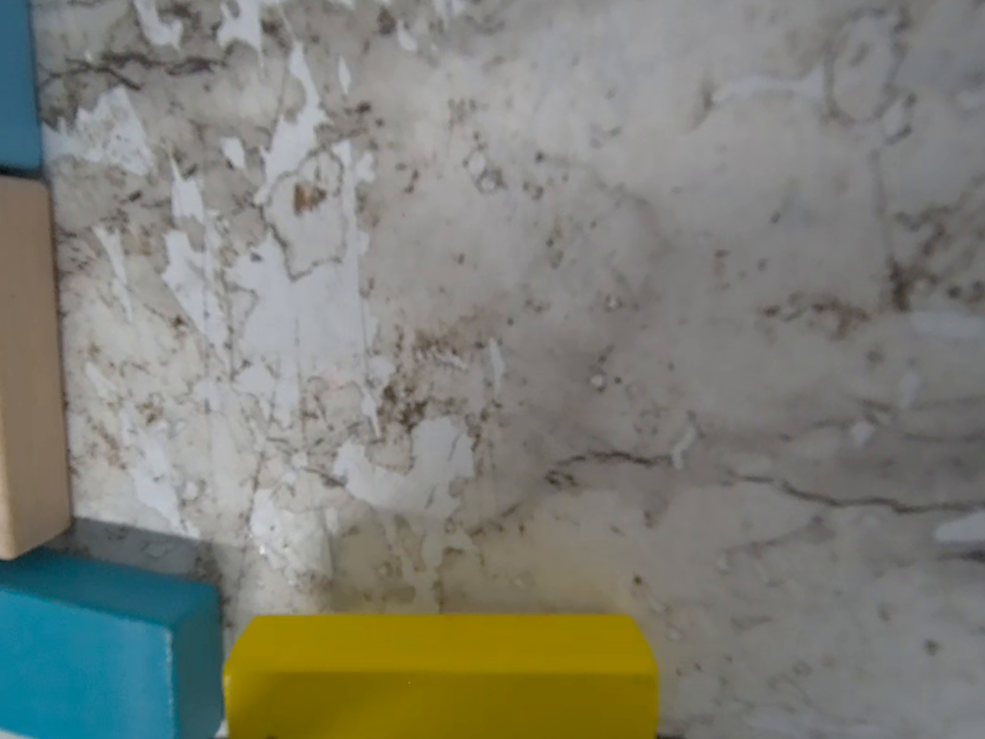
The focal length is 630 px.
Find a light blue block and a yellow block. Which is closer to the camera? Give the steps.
Light blue block: pixel (55, 647), depth ~ 10.9 cm
Yellow block: pixel (457, 736), depth ~ 8.5 cm
Compare the depths: 8.5 < 10.9
Answer: yellow block
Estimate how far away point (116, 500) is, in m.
0.117
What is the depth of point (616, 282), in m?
0.088
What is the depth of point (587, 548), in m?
0.098
